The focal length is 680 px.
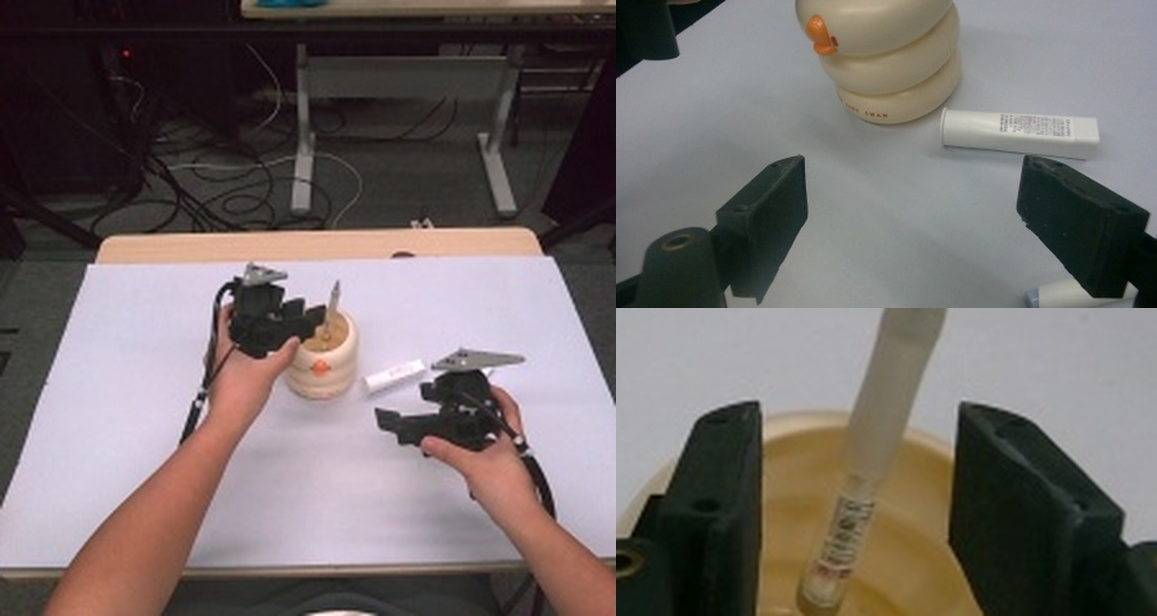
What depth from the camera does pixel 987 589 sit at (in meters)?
0.100

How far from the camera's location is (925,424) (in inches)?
11.81

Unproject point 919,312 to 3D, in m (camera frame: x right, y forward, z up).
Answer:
(0.005, 0.111, 0.024)

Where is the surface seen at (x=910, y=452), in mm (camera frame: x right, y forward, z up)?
(5, 157, 2)

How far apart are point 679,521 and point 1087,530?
47mm

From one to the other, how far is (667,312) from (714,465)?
230mm

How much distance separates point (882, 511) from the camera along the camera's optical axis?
177 mm

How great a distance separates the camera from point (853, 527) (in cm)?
14.4

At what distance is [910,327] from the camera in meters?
0.113

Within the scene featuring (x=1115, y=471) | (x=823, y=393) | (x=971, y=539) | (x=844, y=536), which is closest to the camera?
(x=971, y=539)

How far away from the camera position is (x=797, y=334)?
0.310 meters

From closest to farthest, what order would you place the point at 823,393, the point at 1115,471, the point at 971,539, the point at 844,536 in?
the point at 971,539
the point at 844,536
the point at 823,393
the point at 1115,471

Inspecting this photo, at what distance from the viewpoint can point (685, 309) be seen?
298 mm

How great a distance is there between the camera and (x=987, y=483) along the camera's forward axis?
0.100 meters

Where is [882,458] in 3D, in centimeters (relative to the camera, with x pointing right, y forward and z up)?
(-0.1, 13.3, 0.1)

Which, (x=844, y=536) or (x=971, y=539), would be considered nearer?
(x=971, y=539)

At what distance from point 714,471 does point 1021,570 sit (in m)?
0.042

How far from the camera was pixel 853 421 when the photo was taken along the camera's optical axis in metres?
0.131

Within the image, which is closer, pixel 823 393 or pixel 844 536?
pixel 844 536

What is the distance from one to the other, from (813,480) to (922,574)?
0.042 metres

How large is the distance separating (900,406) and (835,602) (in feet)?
0.194

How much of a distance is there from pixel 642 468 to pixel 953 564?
0.417 feet
